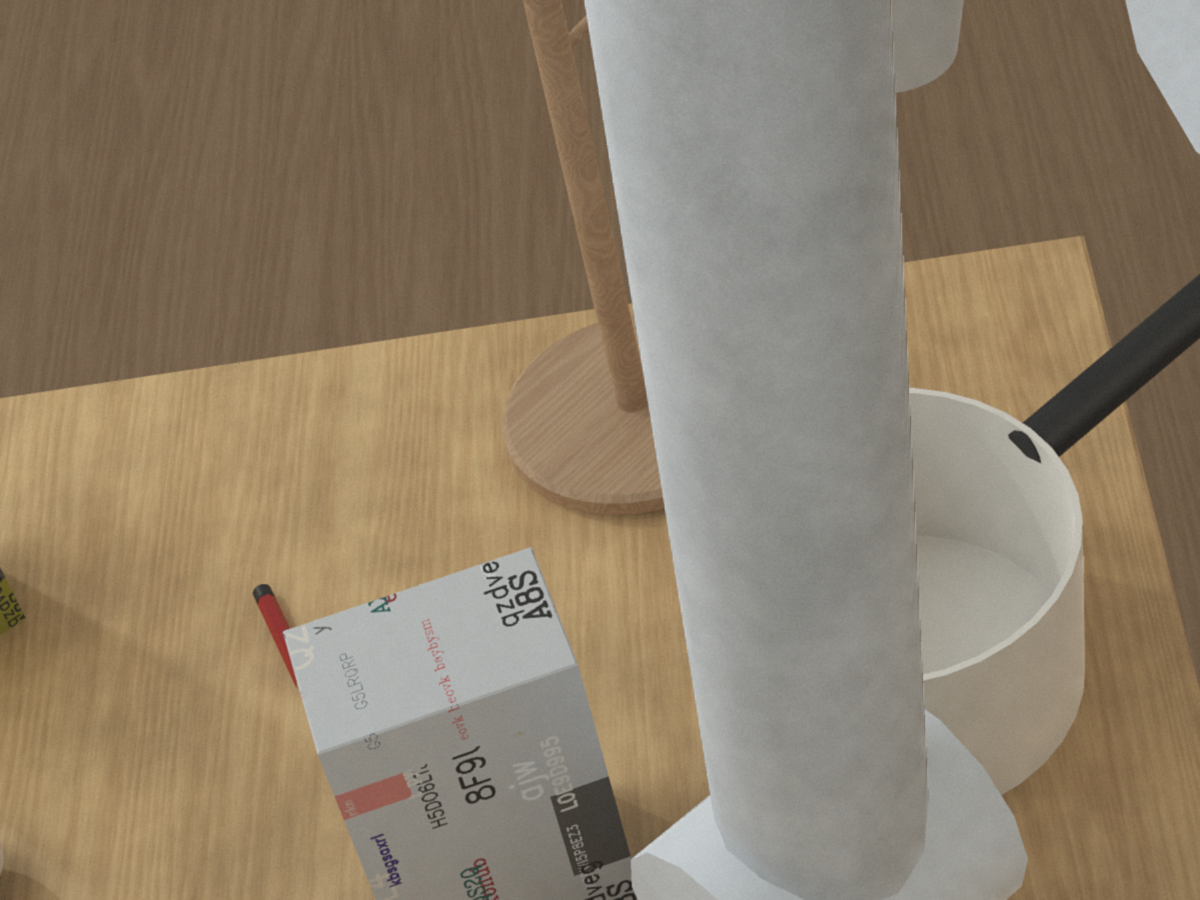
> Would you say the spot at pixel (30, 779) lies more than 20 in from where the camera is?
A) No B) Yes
B) Yes
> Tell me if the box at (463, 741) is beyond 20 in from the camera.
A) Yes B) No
A) Yes
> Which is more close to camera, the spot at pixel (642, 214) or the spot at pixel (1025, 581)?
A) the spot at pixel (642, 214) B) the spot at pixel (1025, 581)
A) the spot at pixel (642, 214)
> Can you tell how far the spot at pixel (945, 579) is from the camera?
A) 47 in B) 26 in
A) 47 in
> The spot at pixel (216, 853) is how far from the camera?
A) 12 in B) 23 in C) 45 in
C) 45 in
